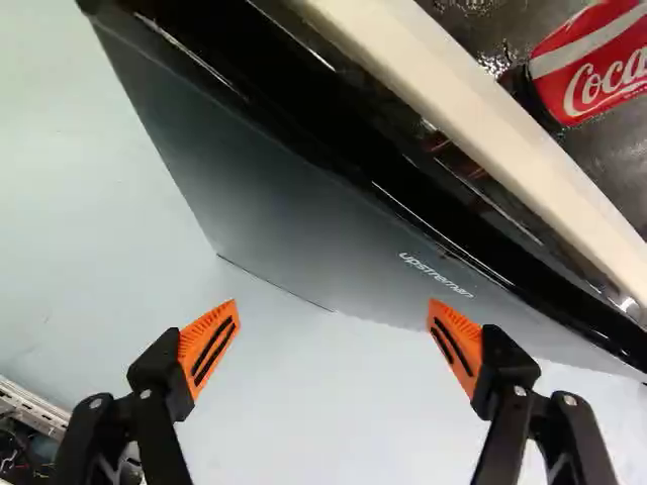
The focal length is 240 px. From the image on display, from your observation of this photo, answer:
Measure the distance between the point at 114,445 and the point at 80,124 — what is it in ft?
3.413

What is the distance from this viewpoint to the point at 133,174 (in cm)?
75.4

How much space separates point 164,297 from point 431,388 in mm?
1090

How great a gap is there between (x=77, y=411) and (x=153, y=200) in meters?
0.850

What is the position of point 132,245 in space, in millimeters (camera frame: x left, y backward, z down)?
(609, -725, -28)

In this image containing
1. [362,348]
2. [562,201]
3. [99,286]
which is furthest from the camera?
[362,348]

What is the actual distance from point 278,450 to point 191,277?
2.086 feet

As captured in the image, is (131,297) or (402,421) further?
(402,421)

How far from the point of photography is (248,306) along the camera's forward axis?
82.2 centimetres

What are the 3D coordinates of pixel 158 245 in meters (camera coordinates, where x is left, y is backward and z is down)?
(0.548, -0.750, -0.029)

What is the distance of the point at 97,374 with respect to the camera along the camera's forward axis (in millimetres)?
645

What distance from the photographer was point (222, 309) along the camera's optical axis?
16.0cm

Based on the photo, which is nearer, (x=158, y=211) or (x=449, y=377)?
(x=158, y=211)

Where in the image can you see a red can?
[596, 66]

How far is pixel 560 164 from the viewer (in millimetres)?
146

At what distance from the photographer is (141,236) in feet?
2.414

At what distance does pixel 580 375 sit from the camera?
146.7 centimetres

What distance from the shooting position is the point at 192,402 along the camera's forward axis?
4.85 inches
